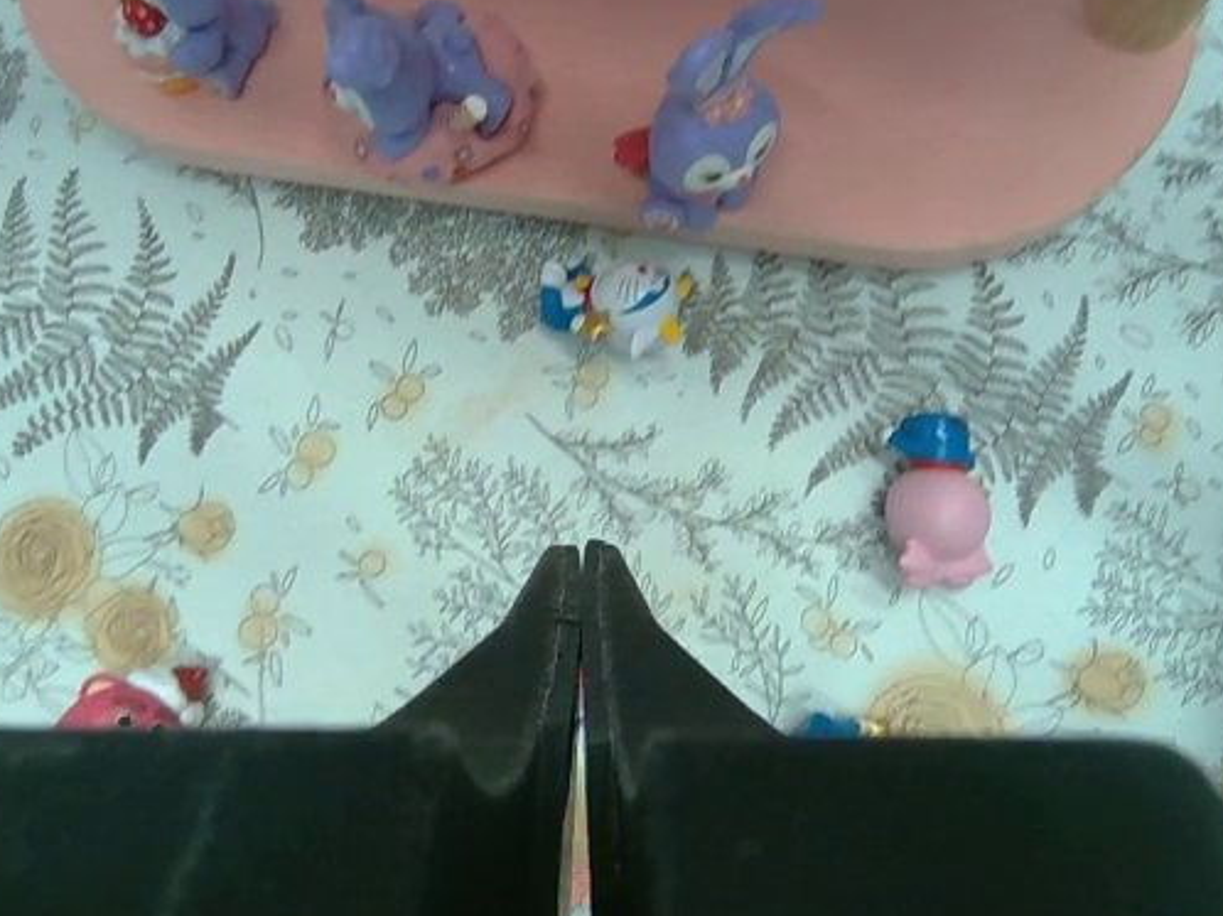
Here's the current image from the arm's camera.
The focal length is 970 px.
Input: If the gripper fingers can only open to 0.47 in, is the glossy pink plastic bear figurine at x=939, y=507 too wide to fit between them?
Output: Yes
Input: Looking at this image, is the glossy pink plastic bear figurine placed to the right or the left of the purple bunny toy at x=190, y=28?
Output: Right
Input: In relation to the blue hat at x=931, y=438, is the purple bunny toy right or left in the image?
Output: Left
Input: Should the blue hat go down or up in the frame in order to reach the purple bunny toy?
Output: Up
